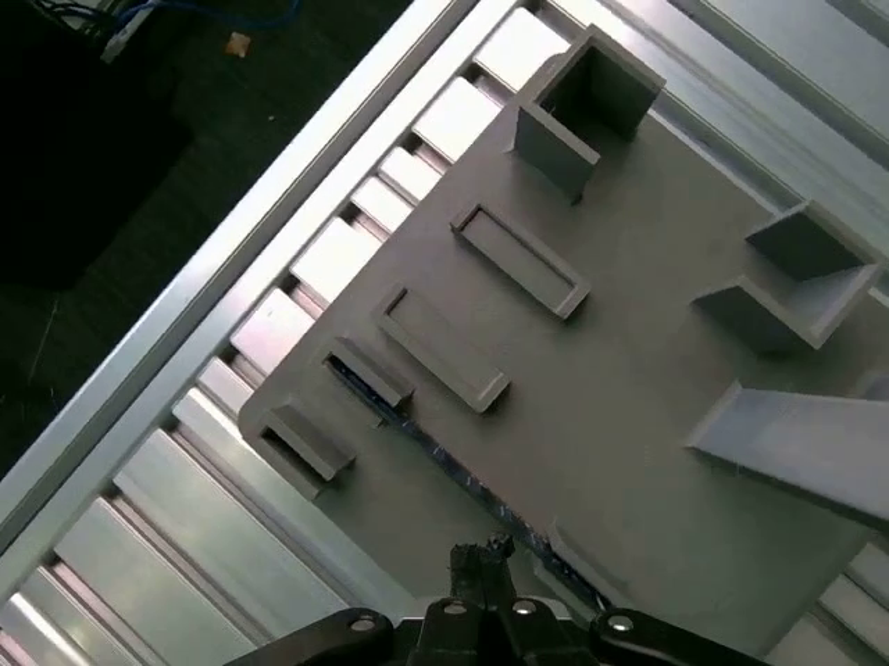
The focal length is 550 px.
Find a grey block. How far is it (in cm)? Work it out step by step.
Position in the image: (510, 246)
Endpoints: (469, 214), (579, 303)
Span in pixels = sqrt((579 - 469)^2 + (303 - 214)^2) = 141 px
True span: about 5.4 cm
Depth = focal length * true span / span in pixels = 550 * 5.4 / 141 = 21.1 cm
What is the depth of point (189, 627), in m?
0.230
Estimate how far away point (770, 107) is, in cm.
22.3
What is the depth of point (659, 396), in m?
0.215
